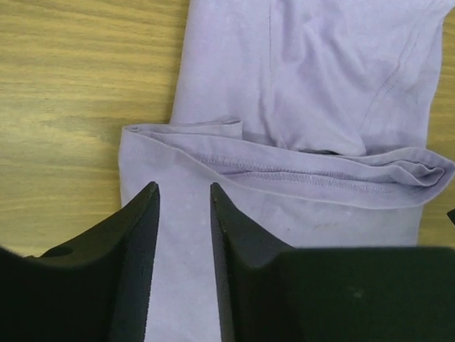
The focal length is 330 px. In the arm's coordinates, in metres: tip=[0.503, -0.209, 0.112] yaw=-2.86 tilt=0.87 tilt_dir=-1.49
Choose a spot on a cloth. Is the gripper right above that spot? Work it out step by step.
Cloth: at (307, 81)
Going straight down, the gripper lands at: (162, 173)
Gap right in the picture ≈ 0.113 m
Gap up in the picture ≈ 0.067 m
Picture right, in the arm's axes = (cos(yaw), sin(yaw)) = (cos(-2.86), sin(-2.86)) = (-0.961, -0.278)
Picture up, in the arm's axes = (-sin(yaw), cos(yaw)) = (0.278, -0.961)
Move = gap right × picture right + gap up × picture up = 0.113 × (-0.961, -0.278) + 0.067 × (0.278, -0.961) = (-0.090, -0.096) m
Goal = tip + move = (0.503, -0.209) + (-0.090, -0.096) = (0.413, -0.305) m
Length of the move = √((-0.090)² + (-0.096)²) = 0.132 m
Lined up (within 0.02 m)? 0.132 ≥ 0.02, so no
